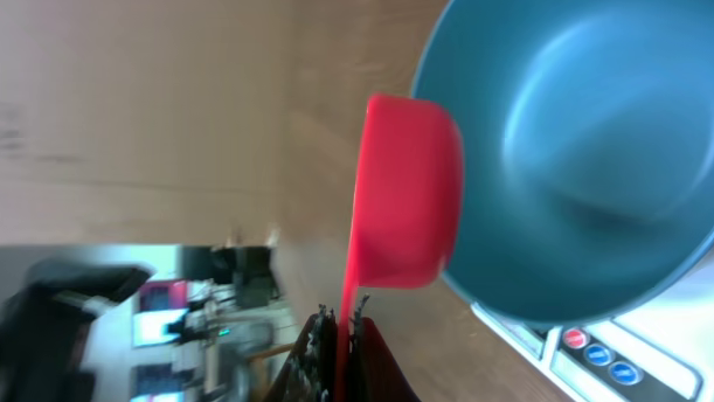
From the camera's viewpoint, the closer of the surface at [111, 223] and the surface at [673, 258] is the surface at [673, 258].
Of the surface at [177, 354] and the surface at [247, 83], the shallower in depth is the surface at [247, 83].
Of the surface at [320, 126] and the surface at [261, 193], the more remote from the camera is the surface at [261, 193].
From where the picture was taken, the surface at [584, 207] is about 20 cm away.
The vector from the surface at [673, 258] to the surface at [320, 126] has a length of 61 cm.
